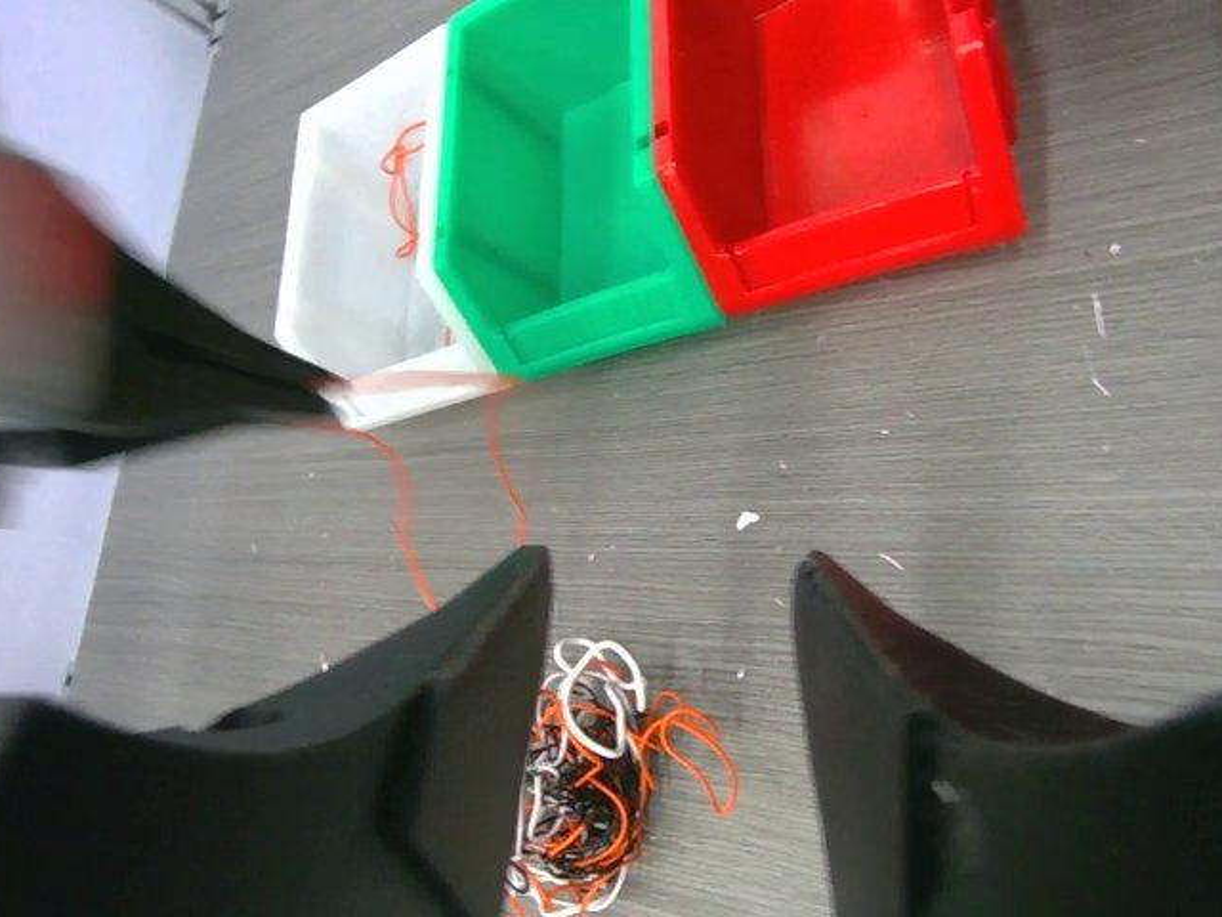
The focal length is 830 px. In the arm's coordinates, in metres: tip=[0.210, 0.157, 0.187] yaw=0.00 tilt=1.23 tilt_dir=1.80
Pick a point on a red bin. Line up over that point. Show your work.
Red bin: at (831, 142)
Spot straight below the gripper: (946, 639)
Gap right in the picture ≈ -0.027 m
Gap up in the picture ≈ 0.216 m
Picture right, in the arm's axes = (cos(yaw), sin(yaw)) = (cos(0.00), sin(0.00)) = (1.000, 0.000)
Picture up, in the arm's axes = (-sin(yaw), cos(yaw)) = (0.000, 1.000)
Move = gap right · picture right + gap up · picture up = -0.027 · (1.000, 0.000) + 0.216 · (0.000, 1.000) = (-0.027, 0.216) m
Target = tip + move = (0.210, 0.157) + (-0.027, 0.216) = (0.183, 0.373) m
Length of the move = √((-0.027)² + 0.216²) = 0.218 m
Lined up before moving (within 0.02 m)? 0.218 ≥ 0.02, so no
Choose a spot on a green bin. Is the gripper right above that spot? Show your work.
Green bin: at (566, 268)
Spot straight below the gripper: (946, 639)
Gap right in the picture ≈ -0.177 m
Gap up in the picture ≈ 0.200 m
Picture right, in the arm's axes = (cos(yaw), sin(yaw)) = (cos(0.00), sin(0.00)) = (1.000, 0.000)
Picture up, in the arm's axes = (-sin(yaw), cos(yaw)) = (0.000, 1.000)
Move = gap right · picture right + gap up · picture up = -0.177 · (1.000, 0.000) + 0.200 · (0.000, 1.000) = (-0.177, 0.200) m
Target = tip + move = (0.210, 0.157) + (-0.177, 0.200) = (0.033, 0.357) m
Length of the move = √((-0.177)² + 0.200²) = 0.267 m
Lined up (within 0.02 m)? 0.267 ≥ 0.02, so no
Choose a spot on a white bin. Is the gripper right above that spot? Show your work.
White bin: at (369, 316)
Spot straight below the gripper: (946, 639)
Gap right in the picture ≈ -0.303 m
Gap up in the picture ≈ 0.196 m
Picture right, in the arm's axes = (cos(yaw), sin(yaw)) = (cos(0.00), sin(0.00)) = (1.000, 0.000)
Picture up, in the arm's axes = (-sin(yaw), cos(yaw)) = (0.000, 1.000)
Move = gap right · picture right + gap up · picture up = -0.303 · (1.000, 0.000) + 0.196 · (0.000, 1.000) = (-0.303, 0.196) m
Target = tip + move = (0.210, 0.157) + (-0.303, 0.196) = (-0.093, 0.353) m
Length of the move = √((-0.303)² + 0.196²) = 0.361 m
Lined up (within 0.02 m)? 0.361 ≥ 0.02, so no
